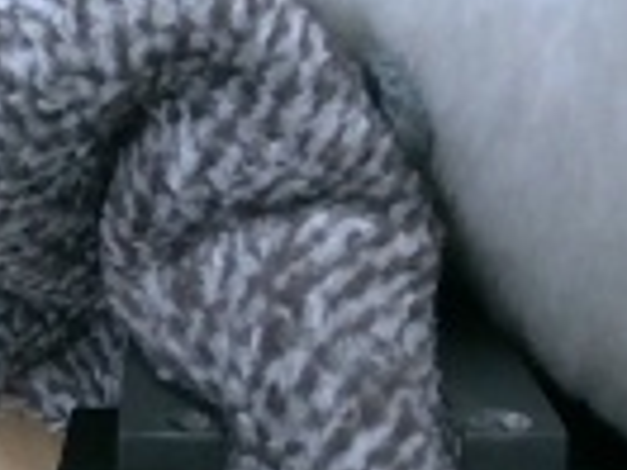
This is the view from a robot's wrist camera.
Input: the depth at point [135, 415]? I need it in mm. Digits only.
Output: 76
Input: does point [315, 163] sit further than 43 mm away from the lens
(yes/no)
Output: Yes.
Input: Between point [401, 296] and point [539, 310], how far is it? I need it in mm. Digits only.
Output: 15
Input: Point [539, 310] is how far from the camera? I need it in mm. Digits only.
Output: 88
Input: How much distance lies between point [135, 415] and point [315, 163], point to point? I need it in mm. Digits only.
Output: 23
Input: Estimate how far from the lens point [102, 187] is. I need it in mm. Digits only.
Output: 83
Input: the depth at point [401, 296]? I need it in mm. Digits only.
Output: 79
